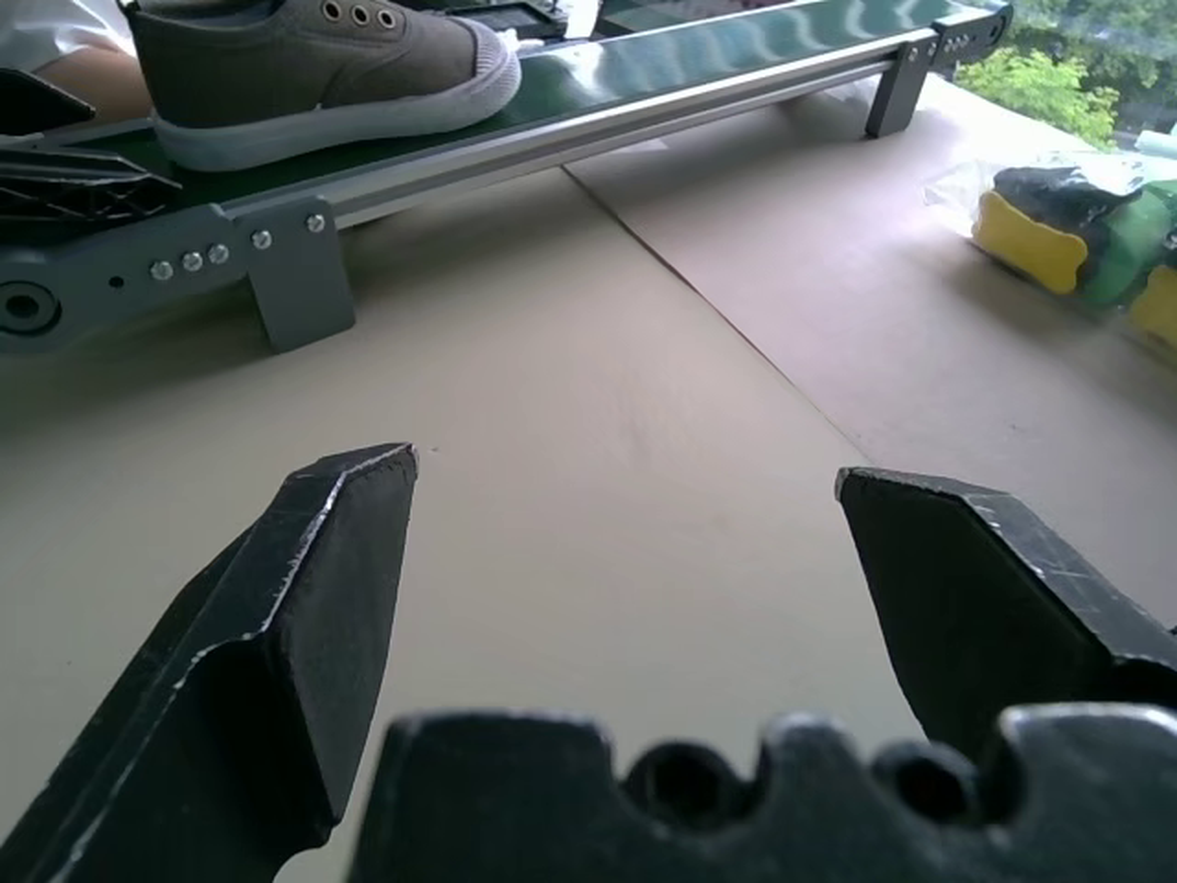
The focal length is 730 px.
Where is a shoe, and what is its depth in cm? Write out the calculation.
Location: (322, 74)
Edges: (148, 85), (519, 85)
Apparent size = 519 - 148 = 371 px
Actual size: about 15.6 cm
Depth = focal length * actual size / apparent size = 730 * 15.6 / 371 = 30.7 cm
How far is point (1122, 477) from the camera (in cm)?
28.8
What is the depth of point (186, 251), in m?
0.262
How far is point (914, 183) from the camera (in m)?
0.467
